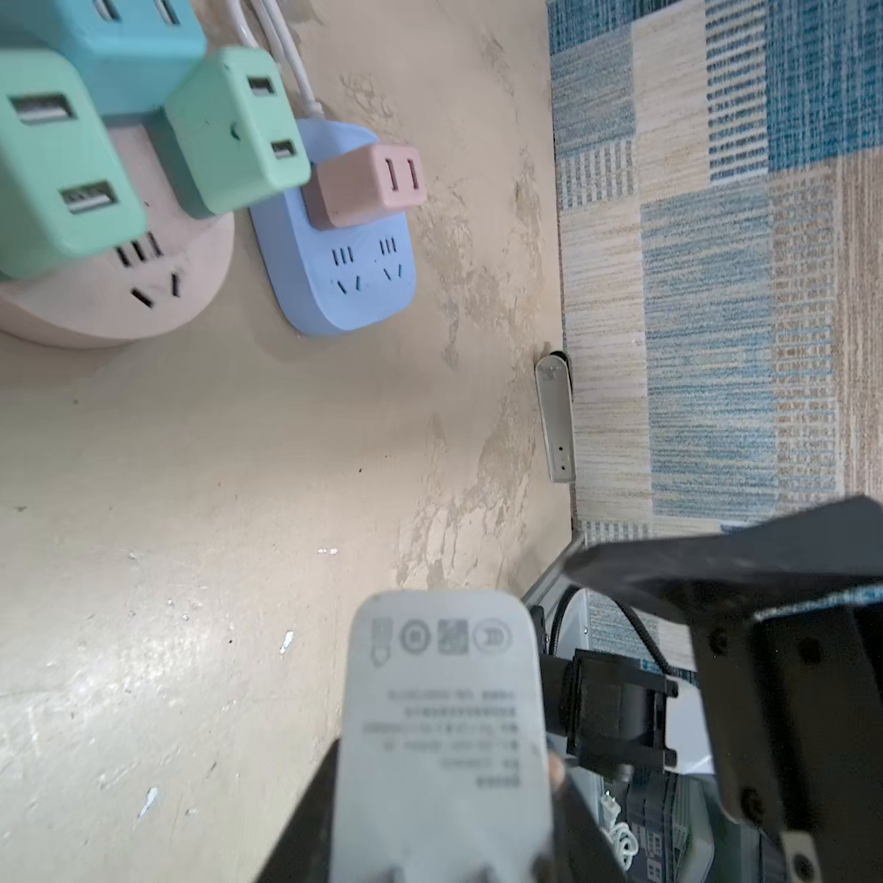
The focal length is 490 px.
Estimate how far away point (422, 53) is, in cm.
38.6
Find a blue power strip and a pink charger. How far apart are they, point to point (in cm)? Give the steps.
Blue power strip: pixel (341, 274), depth ≈ 25.8 cm
Pink charger: pixel (365, 185), depth ≈ 21.6 cm
Offset in the image plane ≈ 3.1 cm
Depth offset = 25.8 − 21.6 = 4.2 cm
Straight-line distance = √(offset in the image plane² + depth offset²) = √(3.1² + 4.2²) = 5.2 cm
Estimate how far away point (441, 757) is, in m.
0.074
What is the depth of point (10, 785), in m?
0.164
